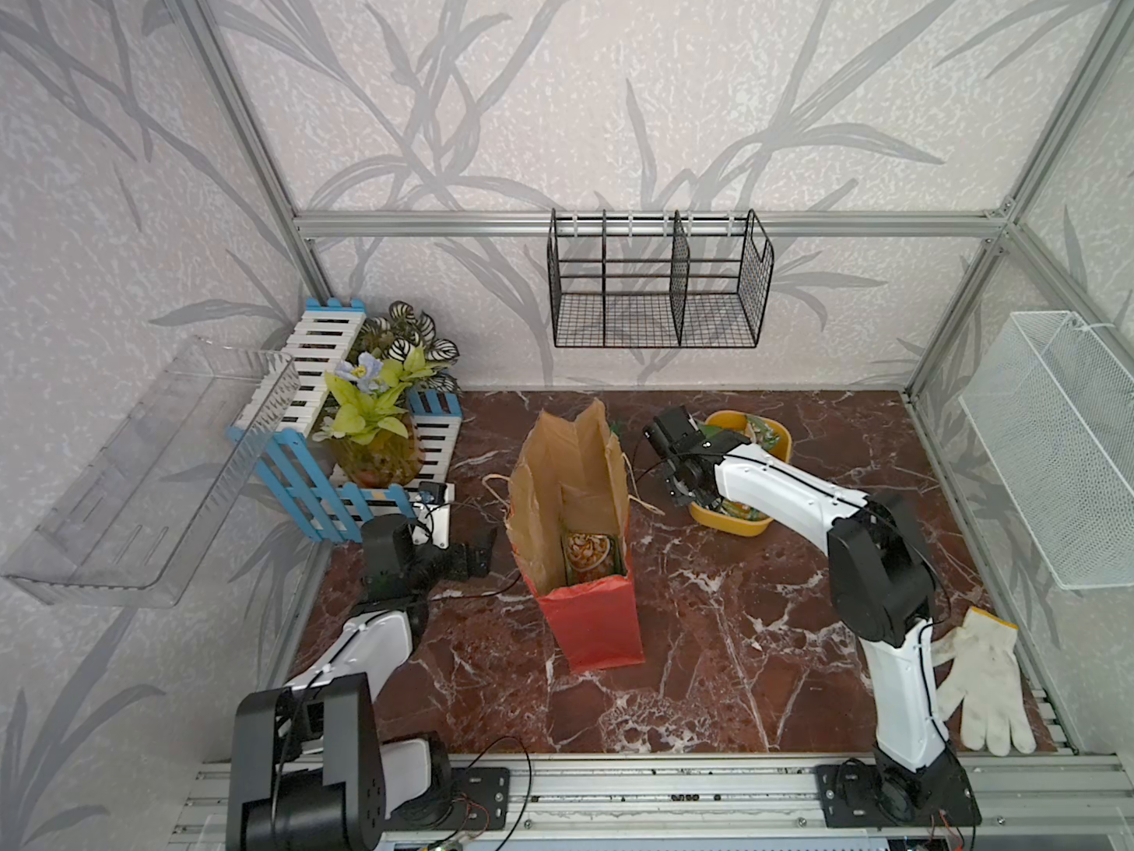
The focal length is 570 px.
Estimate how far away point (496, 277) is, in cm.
106.6
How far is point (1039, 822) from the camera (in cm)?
73.8
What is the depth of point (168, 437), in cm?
73.2
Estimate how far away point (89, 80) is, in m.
0.617
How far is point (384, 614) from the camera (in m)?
0.634
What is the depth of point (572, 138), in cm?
88.4
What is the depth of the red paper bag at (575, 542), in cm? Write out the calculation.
Actual span ~ 37.5 cm
Opposite edges: (563, 414), (587, 669)
Span in pixels = sqrt((587 - 563)**2 + (669 - 414)**2) = 256 px
Depth = focal length * actual span / span in pixels = 570 * 37.5 / 256 = 83.5 cm
